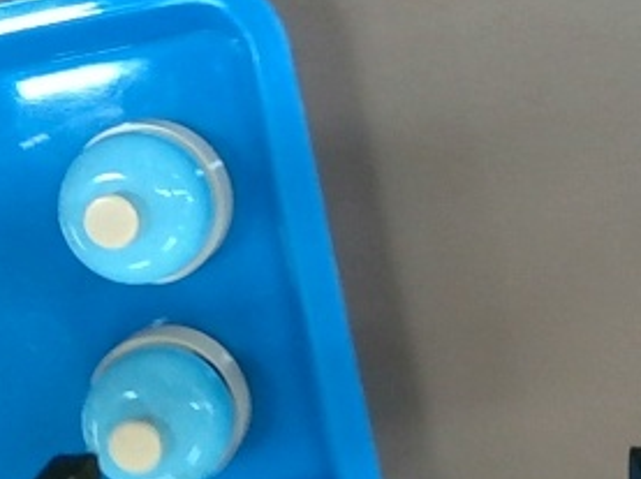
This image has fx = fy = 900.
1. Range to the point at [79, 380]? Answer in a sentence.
The distance between the lens and the point at [79, 380] is 395 millimetres.
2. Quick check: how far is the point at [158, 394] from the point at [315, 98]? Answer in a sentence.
The vector from the point at [158, 394] to the point at [315, 98] has a length of 125 millimetres.
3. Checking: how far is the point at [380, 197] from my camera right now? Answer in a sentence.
Along the camera's viewing axis, the point at [380, 197] is 352 millimetres out.
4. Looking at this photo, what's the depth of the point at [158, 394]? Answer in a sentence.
In this image, the depth of the point at [158, 394] is roughly 348 millimetres.
